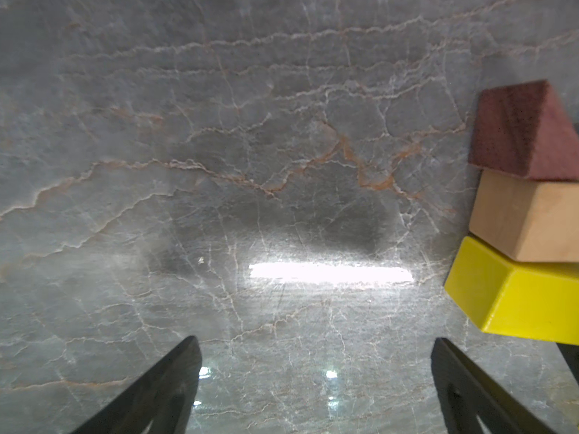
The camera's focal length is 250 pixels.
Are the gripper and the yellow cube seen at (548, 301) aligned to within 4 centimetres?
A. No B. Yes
A.
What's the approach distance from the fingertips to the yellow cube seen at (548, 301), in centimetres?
1.0 centimetres
